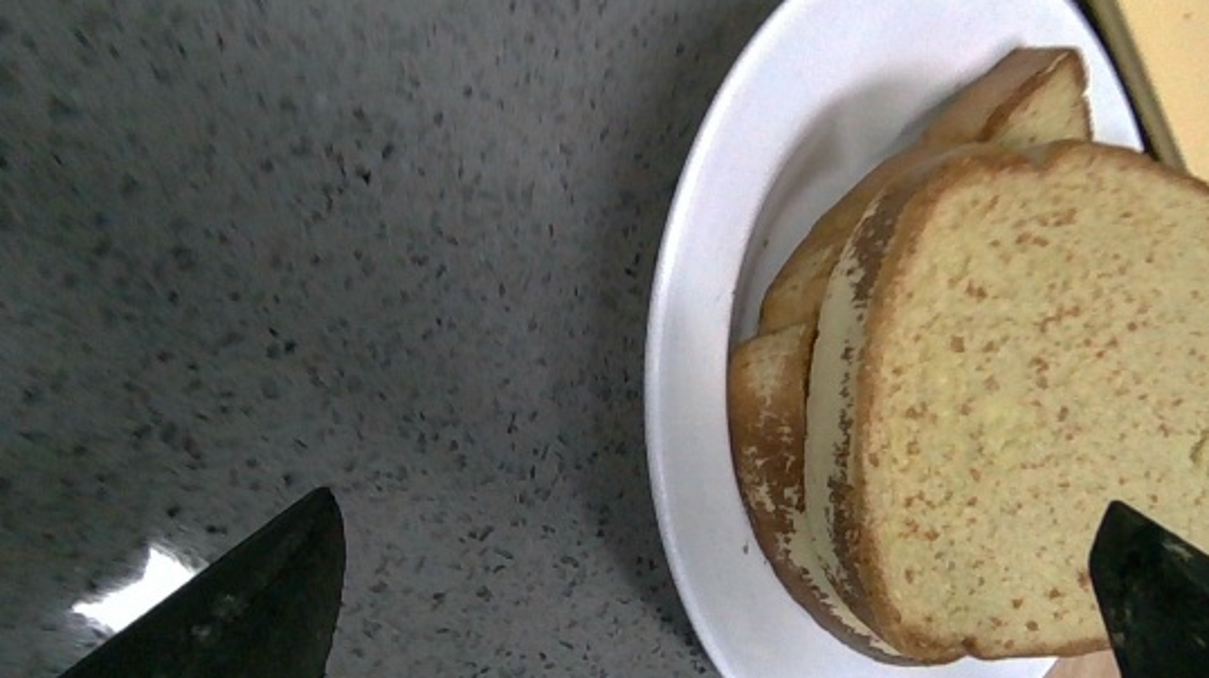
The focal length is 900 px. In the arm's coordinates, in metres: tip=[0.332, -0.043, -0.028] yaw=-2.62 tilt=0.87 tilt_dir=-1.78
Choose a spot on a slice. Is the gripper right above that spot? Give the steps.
Slice: pixel (1068, 317)
Spot straight below the gripper: (410, 488)
Gap right in the picture ≈ 0.106 m
Gap up in the picture ≈ 0.036 m
Picture right, in the arm's axes = (cos(yaw), sin(yaw)) = (cos(-2.62), sin(-2.62)) = (-0.867, -0.498)
Picture up, in the arm's axes = (-sin(yaw), cos(yaw)) = (0.498, -0.867)
Move = gap right × picture right + gap up × picture up = 0.106 × (-0.867, -0.498) + 0.036 × (0.498, -0.867) = (-0.074, -0.084) m
Goal = tip + move = (0.332, -0.043) + (-0.074, -0.084) = (0.258, -0.127) m
Length of the move = √((-0.074)² + (-0.084)²) = 0.112 m
Lined up (within 0.02 m)? 0.112 ≥ 0.02, so no
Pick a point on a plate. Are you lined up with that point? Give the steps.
Plate: pixel (917, 10)
Spot straight below the gripper: (410, 488)
Gap right in the picture ≈ 0.096 m
Gap up in the picture ≈ 0.107 m
Picture right, in the arm's axes = (cos(yaw), sin(yaw)) = (cos(-2.62), sin(-2.62)) = (-0.867, -0.498)
Picture up, in the arm's axes = (-sin(yaw), cos(yaw)) = (0.498, -0.867)
Move = gap right × picture right + gap up × picture up = 0.096 × (-0.867, -0.498) + 0.107 × (0.498, -0.867) = (-0.030, -0.141) m
Goal = tip + move = (0.332, -0.043) + (-0.030, -0.141) = (0.302, -0.184) m
Length of the move = √((-0.030)² + (-0.141)²) = 0.144 m
Lined up (within 0.02 m)? 0.144 ≥ 0.02, so no
